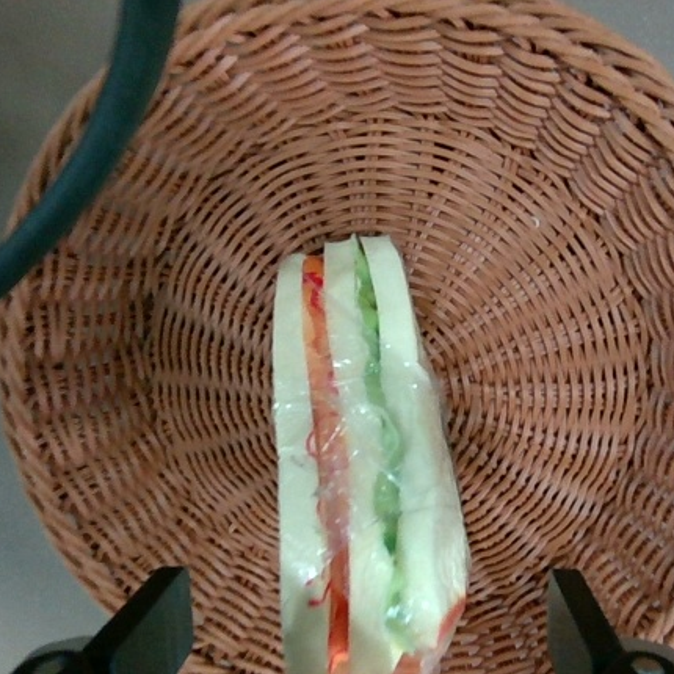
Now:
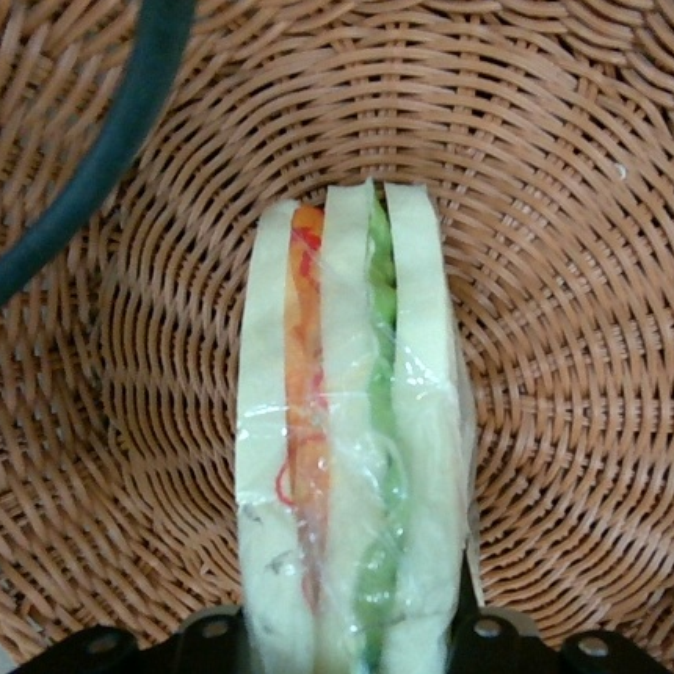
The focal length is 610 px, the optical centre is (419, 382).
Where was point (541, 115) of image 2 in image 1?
[479, 183]
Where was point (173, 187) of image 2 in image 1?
[211, 234]
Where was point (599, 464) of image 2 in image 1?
[529, 433]
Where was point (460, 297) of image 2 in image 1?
[424, 312]
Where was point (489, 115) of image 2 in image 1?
[442, 183]
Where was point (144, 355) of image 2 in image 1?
[187, 361]
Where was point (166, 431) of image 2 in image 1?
[203, 419]
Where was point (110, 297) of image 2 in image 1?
[160, 317]
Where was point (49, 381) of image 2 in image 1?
[114, 382]
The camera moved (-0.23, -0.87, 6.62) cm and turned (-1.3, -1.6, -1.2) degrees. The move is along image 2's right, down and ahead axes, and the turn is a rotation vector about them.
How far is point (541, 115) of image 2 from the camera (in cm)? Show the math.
Same point in image 1: (479, 183)
Lens distortion: small
Corrected for the turn = (479, 183) rotated by (1.3, 1.6, 1.2) degrees = (501, 168)
Disparity in y = 168 - 115 = 53 px
Pixels from centre = 168 - 382 = -214 px
Depth = (focal length · move down - pixels from centre · move ahead) / disparity = (610 · (-0.87) - (-214) · 6.62) / 53 = (-530.7 - (-1416.68)) / 53 = 885.98 / 53 = 16.7 cm
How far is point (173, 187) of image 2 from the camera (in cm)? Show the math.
Same point in image 1: (211, 234)
Lens distortion: small
Corrected for the turn = (211, 234) rotated by (1.3, 1.6, 1.2) degrees = (232, 217)
Disparity in x = 232 - 173 = 59 px
Pixels from centre = 232 - 419 = -187 px
Depth = (focal length · move right - pixels from centre · move ahead) / disparity = (610 · (-0.23) - (-187) · 6.62) / 59 = (-140.3 - (-1237.94)) / 59 = 1097.64 / 59 = 18.6 cm
